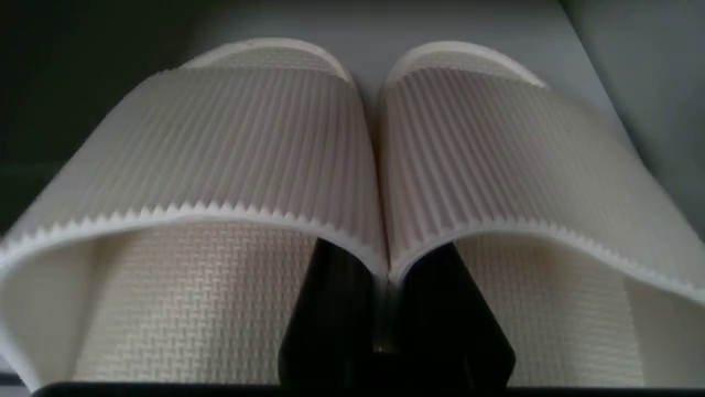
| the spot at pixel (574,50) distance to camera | 9 inches |
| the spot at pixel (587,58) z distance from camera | 9 inches |
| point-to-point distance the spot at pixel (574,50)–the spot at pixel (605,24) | 1 inch |
